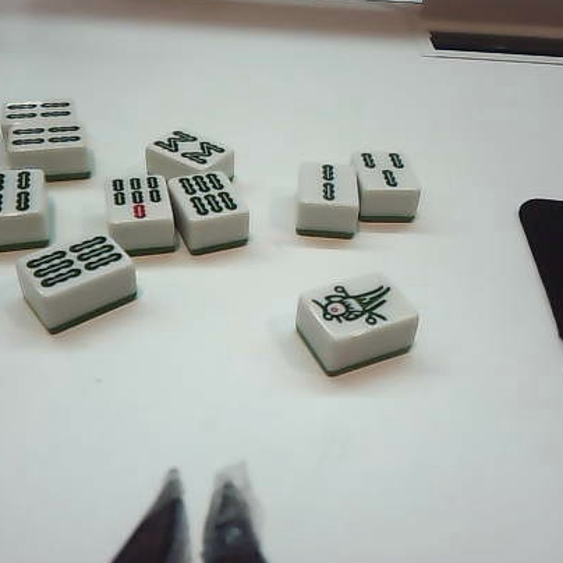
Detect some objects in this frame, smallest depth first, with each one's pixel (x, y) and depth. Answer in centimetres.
- white mahjong tile: [363, 321]; 26.7 cm
- white mahjong tile: [64, 286]; 27.6 cm
- white mahjong tile: [211, 216]; 32.3 cm
- white mahjong tile: [140, 212]; 32.3 cm
- white mahjong tile: [326, 194]; 34.5 cm
- white mahjong tile: [389, 190]; 35.2 cm
- white mahjong tile: [179, 153]; 37.3 cm
- white mahjong tile: [57, 148]; 37.3 cm
- white mahjong tile: [49, 112]; 41.0 cm

